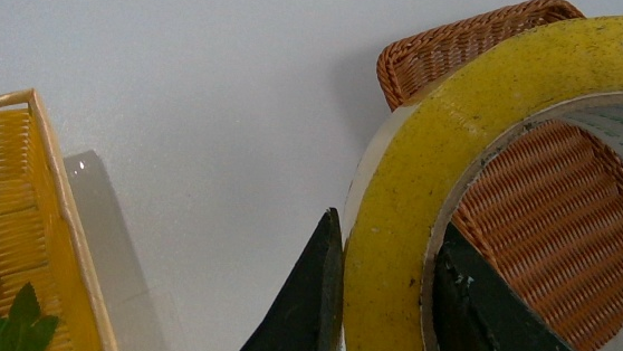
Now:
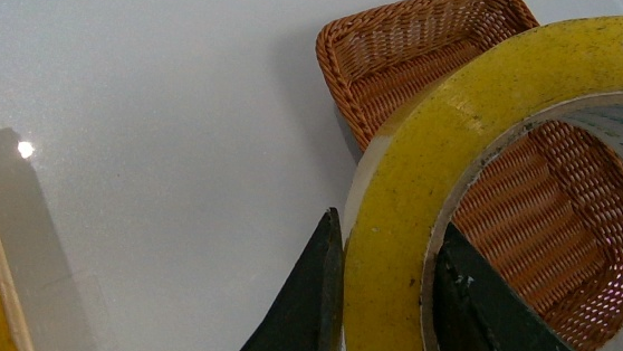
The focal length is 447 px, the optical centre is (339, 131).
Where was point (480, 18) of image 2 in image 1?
hidden
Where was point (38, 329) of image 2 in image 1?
[119, 341]
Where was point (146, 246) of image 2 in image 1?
[216, 264]
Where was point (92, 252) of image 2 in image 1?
[166, 268]
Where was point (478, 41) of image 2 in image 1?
hidden
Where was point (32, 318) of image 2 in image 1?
[114, 330]
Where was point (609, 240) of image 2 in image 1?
out of view
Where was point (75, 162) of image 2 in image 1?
[150, 182]
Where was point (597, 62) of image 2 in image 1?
moved
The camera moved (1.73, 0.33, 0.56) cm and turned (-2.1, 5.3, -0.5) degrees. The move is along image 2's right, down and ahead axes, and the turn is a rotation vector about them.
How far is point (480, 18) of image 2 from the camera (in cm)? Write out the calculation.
Same point in image 1: hidden, so can't triangulate
Estimated depth ≈ 48.6 cm
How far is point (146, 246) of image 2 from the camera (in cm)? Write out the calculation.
Same point in image 1: (216, 264)
Lens distortion: small
Without the rotation = (216, 264) rotated by (2.1, -5.3, 0.5) degrees = (171, 249)
Disparity in x = 171 − 146 = 25 px
Pixels from centre = 171 − 339 = -168 px
Depth = (focal length × move right − pixels from centre × move ahead) / disparity = (447 × 1.73 − (-168) × 0.56) / 25 = (773.31 − (-94.08)) / 25 = 867.39 / 25 = 34.7 cm
